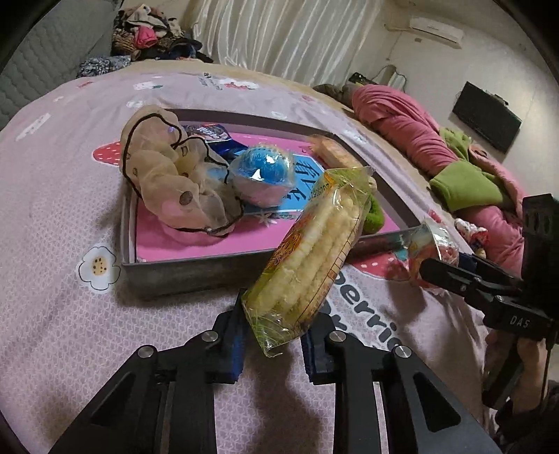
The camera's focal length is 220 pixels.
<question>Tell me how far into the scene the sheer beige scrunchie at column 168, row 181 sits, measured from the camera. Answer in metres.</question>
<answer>0.114 metres.</answer>
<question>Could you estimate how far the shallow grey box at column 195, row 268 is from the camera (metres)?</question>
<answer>0.106 metres.</answer>
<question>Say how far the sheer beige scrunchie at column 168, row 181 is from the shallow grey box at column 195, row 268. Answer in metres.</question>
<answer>0.055 metres.</answer>
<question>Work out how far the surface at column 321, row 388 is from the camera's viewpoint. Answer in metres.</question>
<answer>0.101 metres.</answer>
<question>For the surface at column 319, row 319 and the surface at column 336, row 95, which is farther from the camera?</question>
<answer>The surface at column 336, row 95.</answer>
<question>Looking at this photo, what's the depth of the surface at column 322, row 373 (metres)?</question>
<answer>0.064 metres.</answer>
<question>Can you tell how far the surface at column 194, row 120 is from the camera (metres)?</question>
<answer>0.239 metres.</answer>
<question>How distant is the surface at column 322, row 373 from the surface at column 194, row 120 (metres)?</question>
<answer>0.295 metres.</answer>
